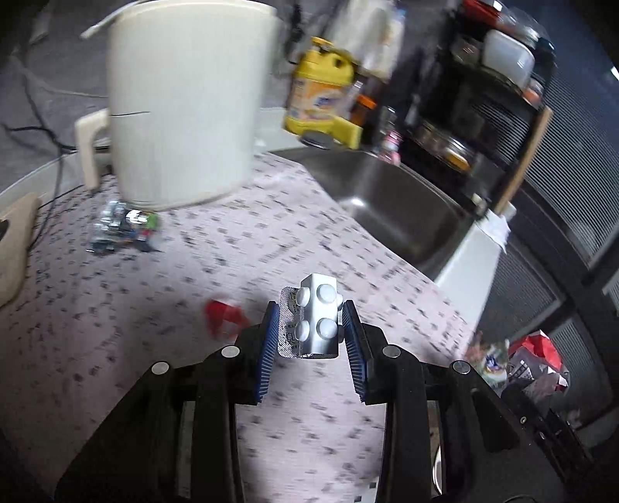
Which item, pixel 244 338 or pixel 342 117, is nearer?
pixel 244 338

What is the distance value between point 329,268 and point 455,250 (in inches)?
9.45

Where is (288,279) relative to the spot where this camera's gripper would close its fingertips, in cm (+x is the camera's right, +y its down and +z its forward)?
(-2.2, -0.3, 11.1)

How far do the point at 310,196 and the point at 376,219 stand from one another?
0.32 m

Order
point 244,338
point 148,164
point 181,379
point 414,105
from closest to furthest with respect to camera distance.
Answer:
point 181,379 < point 244,338 < point 148,164 < point 414,105

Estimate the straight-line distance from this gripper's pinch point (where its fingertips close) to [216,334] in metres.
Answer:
0.10

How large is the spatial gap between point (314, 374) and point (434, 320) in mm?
153

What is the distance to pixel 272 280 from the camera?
23.7 cm

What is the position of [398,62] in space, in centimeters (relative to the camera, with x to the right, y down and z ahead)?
(25.2, -52.5, 48.8)

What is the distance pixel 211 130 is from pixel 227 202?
0.10 metres

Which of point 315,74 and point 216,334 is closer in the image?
point 216,334

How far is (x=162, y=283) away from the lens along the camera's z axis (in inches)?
7.91

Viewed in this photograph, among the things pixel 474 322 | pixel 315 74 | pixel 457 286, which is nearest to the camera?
pixel 474 322

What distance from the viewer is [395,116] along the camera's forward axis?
1.595 feet

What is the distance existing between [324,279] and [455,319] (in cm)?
22.7

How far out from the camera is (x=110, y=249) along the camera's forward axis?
0.668ft

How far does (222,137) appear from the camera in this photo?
234 mm

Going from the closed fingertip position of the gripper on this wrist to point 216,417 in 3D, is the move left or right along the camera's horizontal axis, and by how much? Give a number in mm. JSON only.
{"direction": "left", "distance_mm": 24}

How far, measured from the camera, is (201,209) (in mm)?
276

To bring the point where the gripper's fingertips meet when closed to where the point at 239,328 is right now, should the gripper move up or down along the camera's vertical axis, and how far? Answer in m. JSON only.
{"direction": "down", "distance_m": 0.035}

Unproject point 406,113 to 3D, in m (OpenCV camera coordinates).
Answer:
(0.277, -0.384, 0.563)

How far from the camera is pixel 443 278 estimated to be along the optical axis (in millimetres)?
292

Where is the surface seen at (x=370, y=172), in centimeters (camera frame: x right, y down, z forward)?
(15.6, -19.3, 57.2)

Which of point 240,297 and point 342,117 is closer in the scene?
point 240,297

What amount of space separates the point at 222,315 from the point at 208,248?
88 mm

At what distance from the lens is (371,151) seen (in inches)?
22.27

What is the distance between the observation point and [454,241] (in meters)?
0.37
